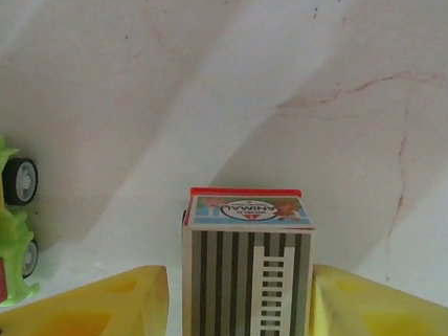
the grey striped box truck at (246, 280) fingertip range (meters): 0.015
